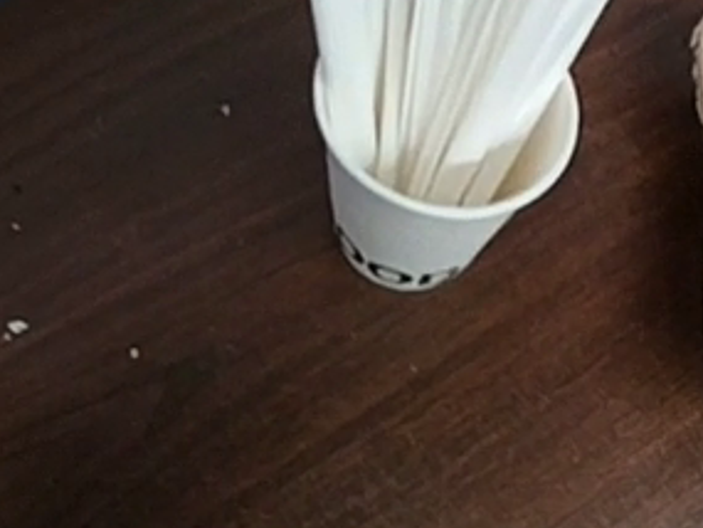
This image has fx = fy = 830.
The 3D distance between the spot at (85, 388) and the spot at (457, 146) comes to 18 cm.
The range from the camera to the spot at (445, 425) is 34 cm.
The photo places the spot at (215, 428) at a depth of 33 cm.
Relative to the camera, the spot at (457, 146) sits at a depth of 28 cm.
